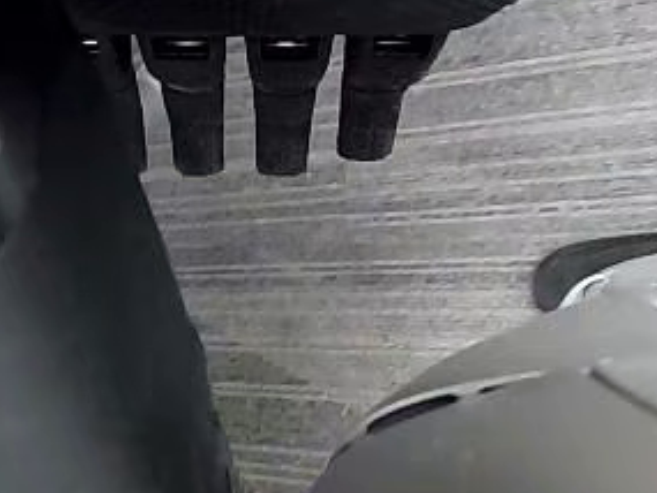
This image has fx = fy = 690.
the point at (68,408) camera range:
0.065 metres
distance between the point at (328,206) and the point at (132,217):
0.583 metres
viewer distance to the point at (190,127):
0.157 metres
foreground pick, the point at (549,275) vs the point at (21,355):
the point at (21,355)
the point at (132,217) camera depth:
0.070 metres
